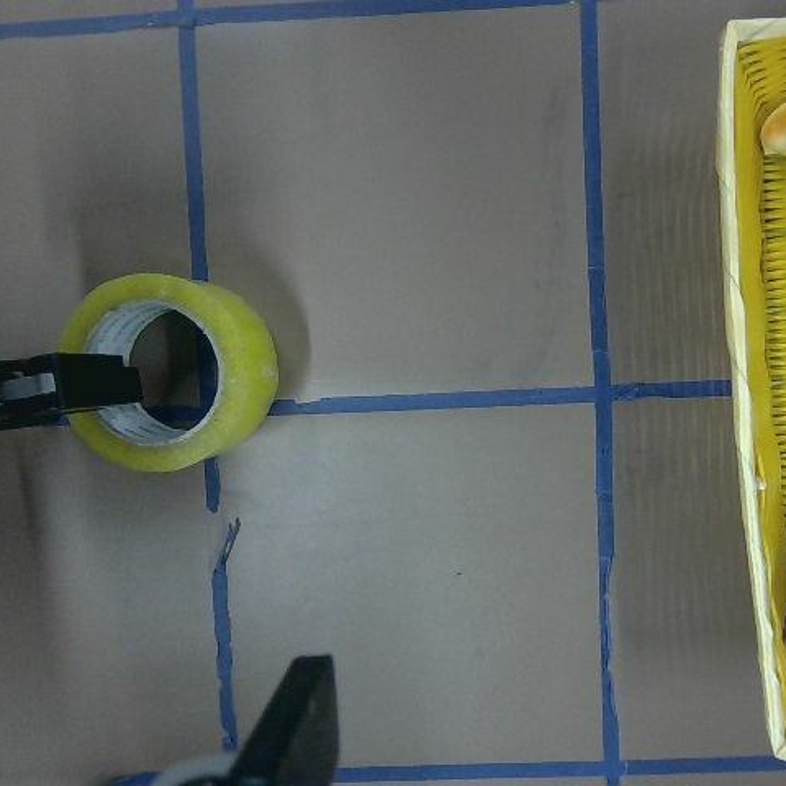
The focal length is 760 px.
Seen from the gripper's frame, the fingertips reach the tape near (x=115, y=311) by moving 23.1 cm to the left, 7.7 cm up and 26.8 cm forward.
